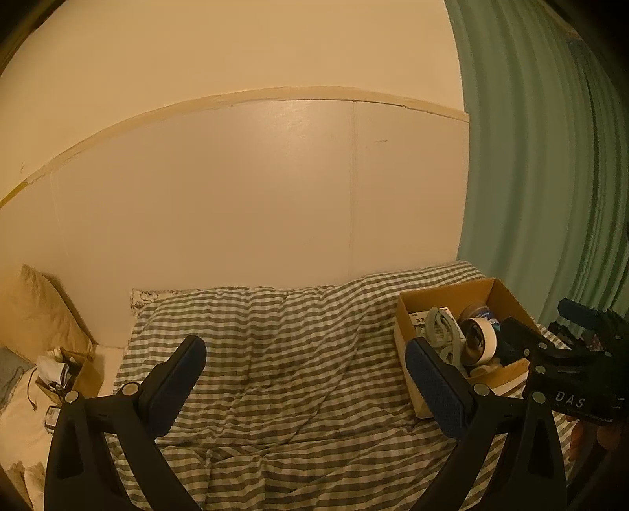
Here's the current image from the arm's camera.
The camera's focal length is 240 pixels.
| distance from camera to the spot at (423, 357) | 0.09 metres |
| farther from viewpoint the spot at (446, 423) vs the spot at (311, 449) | the spot at (311, 449) |
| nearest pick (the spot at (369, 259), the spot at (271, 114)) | the spot at (271, 114) |
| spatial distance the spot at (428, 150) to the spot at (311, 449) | 0.61 metres |
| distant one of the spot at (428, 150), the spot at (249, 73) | the spot at (428, 150) |
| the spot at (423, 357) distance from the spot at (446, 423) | 0.03 metres |
